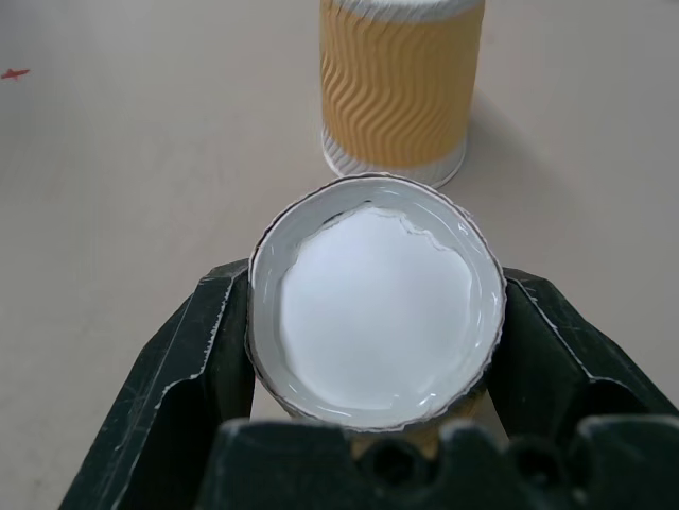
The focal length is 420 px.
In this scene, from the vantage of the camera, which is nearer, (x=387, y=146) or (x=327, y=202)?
(x=327, y=202)

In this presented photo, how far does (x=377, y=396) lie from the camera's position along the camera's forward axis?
77 mm

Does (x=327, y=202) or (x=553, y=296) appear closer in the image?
(x=553, y=296)

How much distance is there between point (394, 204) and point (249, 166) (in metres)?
0.145

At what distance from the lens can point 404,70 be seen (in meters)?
0.143

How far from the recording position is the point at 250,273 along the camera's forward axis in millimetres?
89

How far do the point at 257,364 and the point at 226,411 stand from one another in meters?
0.013

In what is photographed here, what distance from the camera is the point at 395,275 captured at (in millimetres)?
89

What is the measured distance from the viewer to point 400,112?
0.517 feet

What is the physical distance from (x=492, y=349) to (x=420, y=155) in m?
0.117

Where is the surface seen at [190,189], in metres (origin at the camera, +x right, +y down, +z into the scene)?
(-0.075, -0.034, 0.217)

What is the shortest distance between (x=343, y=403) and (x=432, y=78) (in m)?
0.119

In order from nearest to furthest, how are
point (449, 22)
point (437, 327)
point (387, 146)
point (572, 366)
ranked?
point (572, 366) → point (437, 327) → point (449, 22) → point (387, 146)

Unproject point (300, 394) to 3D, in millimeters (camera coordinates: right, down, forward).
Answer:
(-6, 26, 77)

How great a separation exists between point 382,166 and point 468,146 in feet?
0.199

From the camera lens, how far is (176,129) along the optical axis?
23.9 cm

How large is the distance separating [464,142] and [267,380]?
0.511 ft

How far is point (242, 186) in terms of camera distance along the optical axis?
0.216m

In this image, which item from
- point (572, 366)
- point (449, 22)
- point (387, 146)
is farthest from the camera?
point (387, 146)

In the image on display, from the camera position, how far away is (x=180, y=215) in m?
0.209

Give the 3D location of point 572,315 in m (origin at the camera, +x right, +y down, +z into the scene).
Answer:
(0.040, 0.010, 0.069)

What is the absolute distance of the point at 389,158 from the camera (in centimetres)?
17.8

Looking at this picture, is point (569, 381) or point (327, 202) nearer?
point (569, 381)
